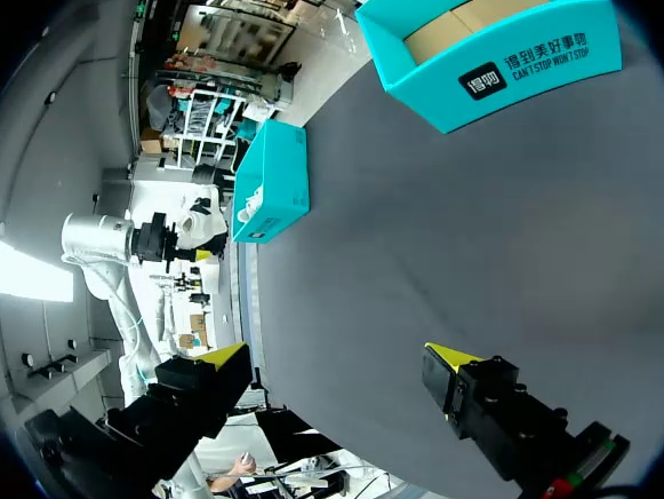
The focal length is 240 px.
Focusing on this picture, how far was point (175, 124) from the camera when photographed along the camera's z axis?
2.856 m

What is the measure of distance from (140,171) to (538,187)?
588.1 cm

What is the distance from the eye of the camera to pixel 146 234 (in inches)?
15.70

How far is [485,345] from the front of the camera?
10.16 inches

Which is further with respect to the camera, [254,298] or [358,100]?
[254,298]

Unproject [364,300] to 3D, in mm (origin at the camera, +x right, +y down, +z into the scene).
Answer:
(63, 100, 464)

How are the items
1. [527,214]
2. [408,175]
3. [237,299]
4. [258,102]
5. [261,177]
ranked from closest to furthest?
[527,214]
[408,175]
[261,177]
[237,299]
[258,102]

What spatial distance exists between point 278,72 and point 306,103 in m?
1.240

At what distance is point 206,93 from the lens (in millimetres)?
2449

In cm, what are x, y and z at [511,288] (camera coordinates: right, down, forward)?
(22.6, 4.7, 23.8)

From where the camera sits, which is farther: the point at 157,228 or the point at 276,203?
the point at 276,203

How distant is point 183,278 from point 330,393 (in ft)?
5.186

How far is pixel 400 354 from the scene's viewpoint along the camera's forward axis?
37.7 cm

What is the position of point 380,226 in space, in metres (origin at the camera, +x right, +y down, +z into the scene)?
(0.089, -0.044, 0.439)

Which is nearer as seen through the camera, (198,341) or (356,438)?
(356,438)

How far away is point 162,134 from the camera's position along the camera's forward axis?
2.910 m

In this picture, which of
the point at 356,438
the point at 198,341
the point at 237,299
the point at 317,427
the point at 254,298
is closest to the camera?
the point at 356,438

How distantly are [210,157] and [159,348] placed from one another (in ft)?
14.447

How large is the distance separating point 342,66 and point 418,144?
231.3 centimetres

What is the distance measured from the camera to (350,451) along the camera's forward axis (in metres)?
0.457

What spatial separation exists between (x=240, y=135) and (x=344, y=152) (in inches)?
151.39

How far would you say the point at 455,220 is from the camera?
313mm

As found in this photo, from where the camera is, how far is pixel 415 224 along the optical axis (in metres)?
0.374
